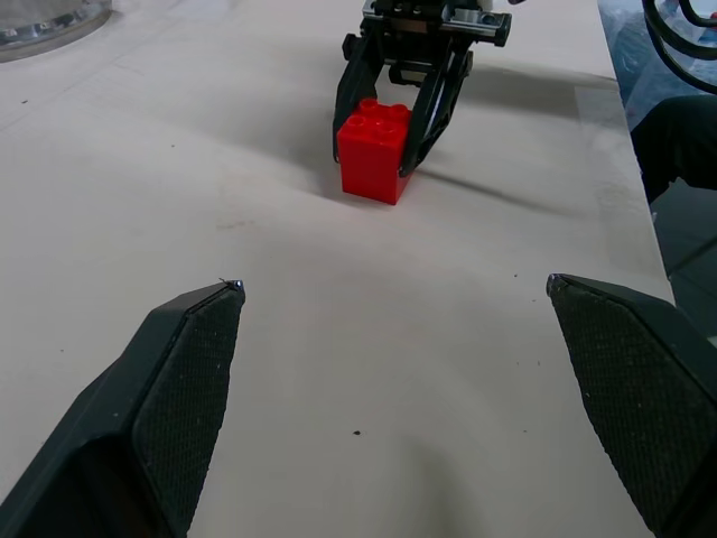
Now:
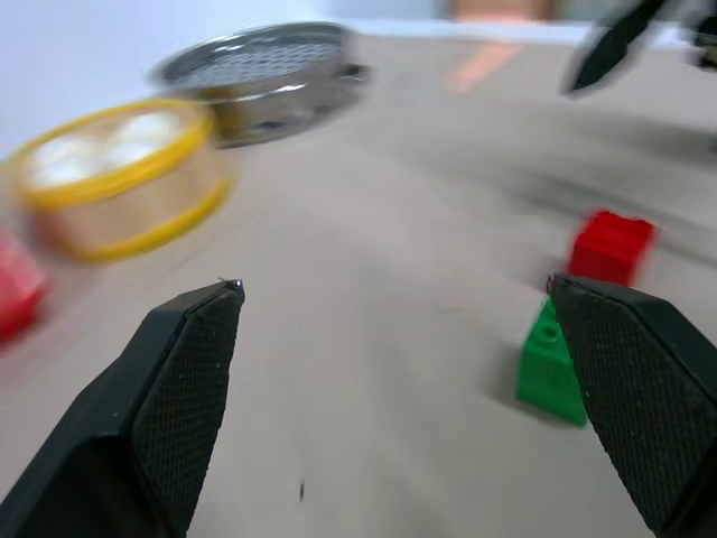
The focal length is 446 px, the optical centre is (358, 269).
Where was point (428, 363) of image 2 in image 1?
[205, 277]
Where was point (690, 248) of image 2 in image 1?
[449, 140]
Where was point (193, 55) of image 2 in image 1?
out of view
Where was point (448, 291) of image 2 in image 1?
[225, 202]
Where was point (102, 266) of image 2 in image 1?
out of view
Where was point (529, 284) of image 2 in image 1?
[309, 185]
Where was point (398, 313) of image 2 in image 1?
[169, 231]
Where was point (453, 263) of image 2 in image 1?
[230, 174]
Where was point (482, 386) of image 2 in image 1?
[264, 288]
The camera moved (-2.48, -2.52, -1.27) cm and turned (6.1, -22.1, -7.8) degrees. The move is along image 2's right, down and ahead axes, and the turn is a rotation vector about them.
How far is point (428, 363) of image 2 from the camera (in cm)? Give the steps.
Match in image 1: (205, 277)
Lens distortion: small
With the camera's turn undone = (205, 277) rotated by (-6.1, 22.1, 7.8) degrees = (379, 315)
Shift in x = 379 - 428 = -49 px
Pixels from centre = 379 - 358 = 21 px
Depth = (focal length × move right - pixels from centre × move ahead) / shift = (446 × (-2.48) - 21 × (-1.27)) / (-49) = (-1106.08 - (-26.67)) / (-49) = -1079.41 / (-49) = 22.0 cm
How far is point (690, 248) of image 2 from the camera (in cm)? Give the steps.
Match in image 1: (449, 140)
Lens distortion: small
With the camera's turn undone = (449, 140) rotated by (-6.1, 22.1, 7.8) degrees = (666, 200)
Shift in y = 200 - 248 = -48 px
Pixels from centre = 200 - 269 = -69 px
Depth = (focal length × move down - pixels from centre × move ahead) / shift = (446 × (-2.52) - (-69) × (-1.27)) / (-48) = (-1123.92 - 87.63) / (-48) = -1211.55 / (-48) = 25.2 cm
